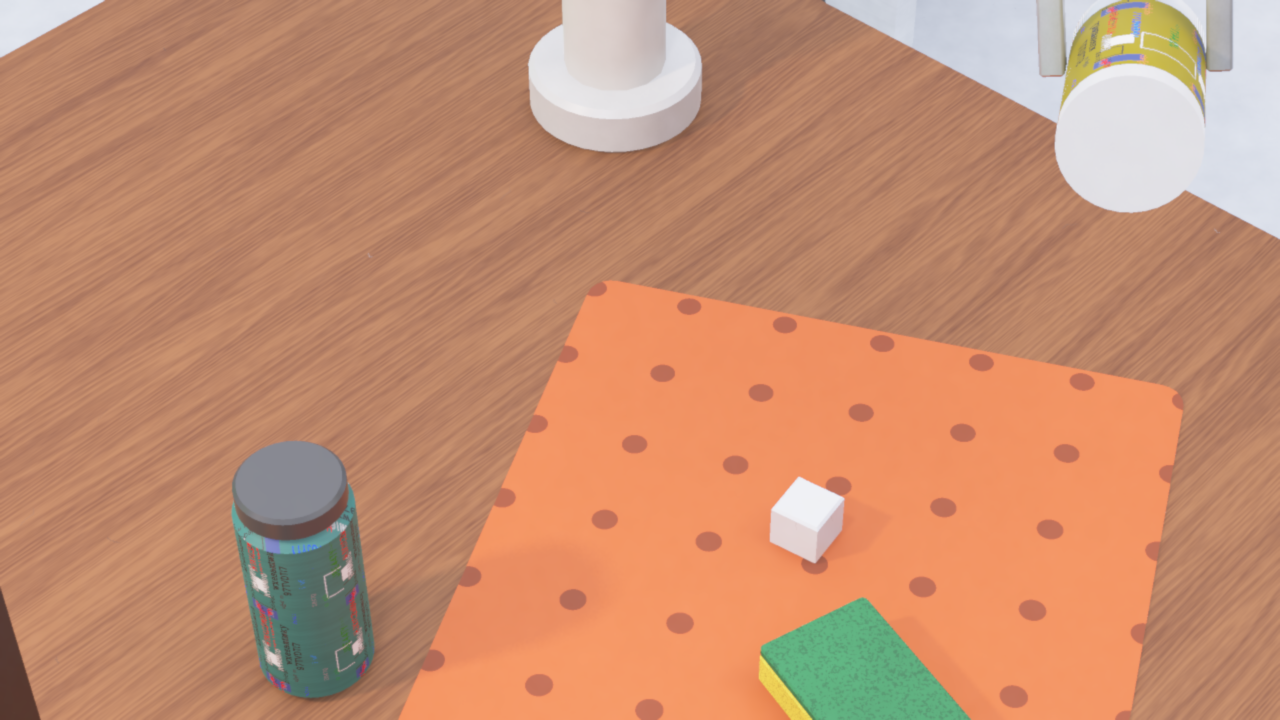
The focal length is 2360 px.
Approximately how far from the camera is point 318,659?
1.19 metres

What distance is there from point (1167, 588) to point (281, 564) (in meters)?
0.48

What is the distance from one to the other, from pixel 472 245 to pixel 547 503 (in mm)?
224

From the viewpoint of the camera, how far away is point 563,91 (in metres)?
1.53

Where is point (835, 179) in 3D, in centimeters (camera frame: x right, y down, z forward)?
(12.5, -11.6, 151.5)

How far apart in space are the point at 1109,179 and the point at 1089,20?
0.365 feet

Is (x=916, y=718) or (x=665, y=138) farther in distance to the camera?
(x=665, y=138)

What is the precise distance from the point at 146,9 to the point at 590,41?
349mm

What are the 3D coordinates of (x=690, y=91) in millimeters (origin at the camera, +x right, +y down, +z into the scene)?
(33, -174, 1532)

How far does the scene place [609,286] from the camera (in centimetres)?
144.3

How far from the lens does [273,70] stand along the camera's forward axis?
160.0 cm

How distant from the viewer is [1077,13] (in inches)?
124.84

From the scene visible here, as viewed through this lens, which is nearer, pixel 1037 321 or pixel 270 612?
pixel 270 612

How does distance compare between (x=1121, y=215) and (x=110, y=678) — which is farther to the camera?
(x=1121, y=215)

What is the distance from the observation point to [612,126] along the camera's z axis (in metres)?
1.52

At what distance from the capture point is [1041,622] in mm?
1254

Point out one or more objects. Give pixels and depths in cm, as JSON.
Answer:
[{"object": "block", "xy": [806, 520], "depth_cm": 126.8}]

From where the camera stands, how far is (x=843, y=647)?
1209 mm
